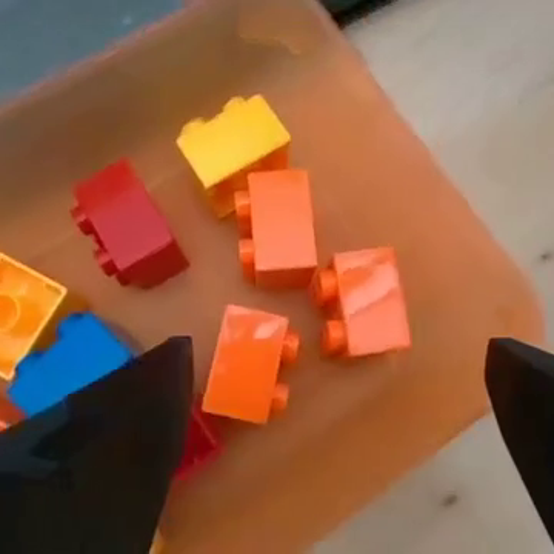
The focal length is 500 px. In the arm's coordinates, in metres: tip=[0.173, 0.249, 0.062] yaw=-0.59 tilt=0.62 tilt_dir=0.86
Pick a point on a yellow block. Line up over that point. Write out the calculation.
Yellow block: at (233, 145)
Going straight down, the gripper lands at: (307, 387)
Gap right in the image ≈ -0.026 m
Gap up in the image ≈ 0.073 m
Image right, in the arm's axes = (cos(yaw), sin(yaw)) = (cos(-0.59), sin(-0.59)) = (0.831, -0.556)
Image up, in the arm's axes = (-sin(yaw), cos(yaw)) = (0.556, 0.831)
Move = gap right * image right + gap up * image up = -0.026 * (0.831, -0.556) + 0.073 * (0.556, 0.831) = (0.019, 0.075) m
New position = tip + move = (0.173, 0.249) + (0.019, 0.075) = (0.192, 0.324) m
Length of the move = sqrt(0.019^2 + 0.075^2) = 0.077 m
Lined up before the move (within 0.02 m)? 0.077 >= 0.02, so no
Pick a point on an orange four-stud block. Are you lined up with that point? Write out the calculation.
Orange four-stud block: at (246, 393)
Going straight down, the gripper lands at: (307, 387)
Gap right in the image ≈ -0.021 m
Gap up in the image ≈ -0.003 m
Image right, in the arm's axes = (cos(yaw), sin(yaw)) = (cos(-0.59), sin(-0.59)) = (0.831, -0.556)
Image up, in the arm's axes = (-sin(yaw), cos(yaw)) = (0.556, 0.831)
Move = gap right * image right + gap up * image up = -0.021 * (0.831, -0.556) + (-0.003) * (0.556, 0.831) = (-0.019, 0.009) m
New position = tip + move = (0.173, 0.249) + (-0.019, 0.009) = (0.154, 0.258) m
Length of the move = sqrt((-0.019)^2 + 0.009^2) = 0.021 m
Lined up (within 0.02 m)? 0.021 >= 0.02, so no
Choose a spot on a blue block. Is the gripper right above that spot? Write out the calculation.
Blue block: at (59, 370)
Going straight down, the gripper lands at: (307, 387)
Gap right in the image ≈ -0.074 m
Gap up in the image ≈ 0.004 m
Image right, in the arm's axes = (cos(yaw), sin(yaw)) = (cos(-0.59), sin(-0.59)) = (0.831, -0.556)
Image up, in the arm's axes = (-sin(yaw), cos(yaw)) = (0.556, 0.831)
Move = gap right * image right + gap up * image up = -0.074 * (0.831, -0.556) + 0.004 * (0.556, 0.831) = (-0.059, 0.044) m
New position = tip + move = (0.173, 0.249) + (-0.059, 0.044) = (0.114, 0.293) m
Length of the move = sqrt((-0.059)^2 + 0.044^2) = 0.074 m
Lined up (within 0.02 m)? 0.074 >= 0.02, so no
